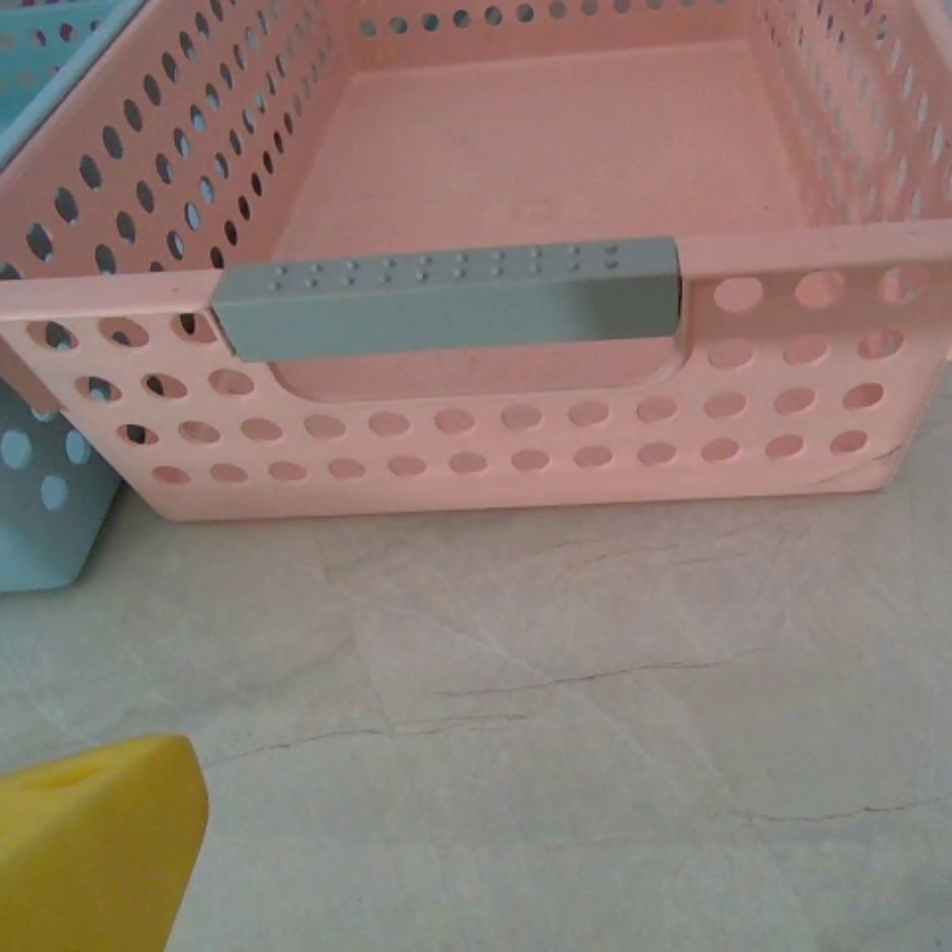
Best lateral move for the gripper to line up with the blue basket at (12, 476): left.
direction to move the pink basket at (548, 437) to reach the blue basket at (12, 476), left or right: left
